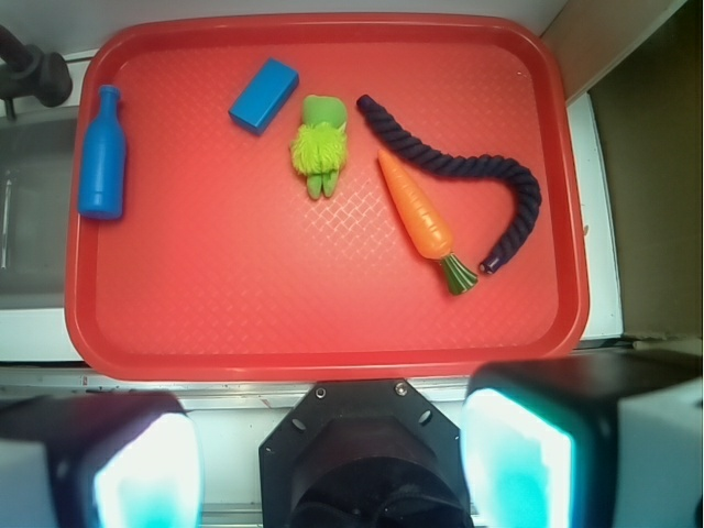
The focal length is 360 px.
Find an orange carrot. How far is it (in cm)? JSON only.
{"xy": [414, 207], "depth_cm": 27.8}
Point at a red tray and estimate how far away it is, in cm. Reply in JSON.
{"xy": [319, 330], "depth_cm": 29.3}
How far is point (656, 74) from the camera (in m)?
0.244
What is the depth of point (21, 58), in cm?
27.1
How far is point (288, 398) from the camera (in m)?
0.291
